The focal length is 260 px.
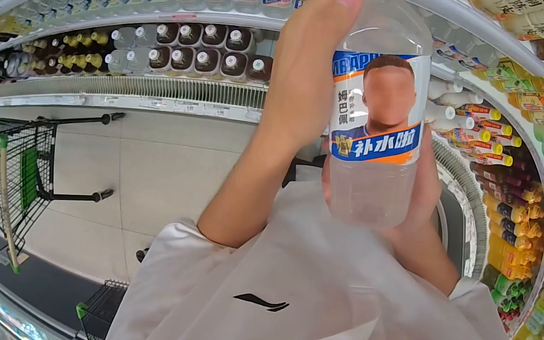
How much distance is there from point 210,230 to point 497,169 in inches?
42.44

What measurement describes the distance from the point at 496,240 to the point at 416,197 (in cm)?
138.0

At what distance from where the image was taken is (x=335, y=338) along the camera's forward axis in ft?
0.50

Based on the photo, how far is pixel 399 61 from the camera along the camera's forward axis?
11.9 centimetres

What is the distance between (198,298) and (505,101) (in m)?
0.87

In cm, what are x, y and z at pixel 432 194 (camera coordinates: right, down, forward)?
(13.1, 1.9, 18.7)

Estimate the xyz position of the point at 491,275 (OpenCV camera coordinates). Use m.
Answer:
(1.279, 0.611, 1.058)

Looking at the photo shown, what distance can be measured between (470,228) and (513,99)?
2.684ft

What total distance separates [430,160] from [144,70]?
0.87 m

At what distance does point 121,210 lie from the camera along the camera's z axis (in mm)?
1479

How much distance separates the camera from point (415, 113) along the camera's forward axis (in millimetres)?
134

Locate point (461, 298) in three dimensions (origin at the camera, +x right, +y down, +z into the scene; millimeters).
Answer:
(272, 186, 276)

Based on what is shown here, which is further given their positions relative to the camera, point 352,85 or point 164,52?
point 164,52

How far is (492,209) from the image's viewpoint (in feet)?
3.11

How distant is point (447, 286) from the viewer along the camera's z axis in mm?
275

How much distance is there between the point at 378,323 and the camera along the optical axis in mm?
199

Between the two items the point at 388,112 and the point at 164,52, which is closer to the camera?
the point at 388,112

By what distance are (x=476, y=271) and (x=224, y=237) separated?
5.249 ft

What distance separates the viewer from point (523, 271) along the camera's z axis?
0.84 m

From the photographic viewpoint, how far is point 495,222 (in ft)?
3.13
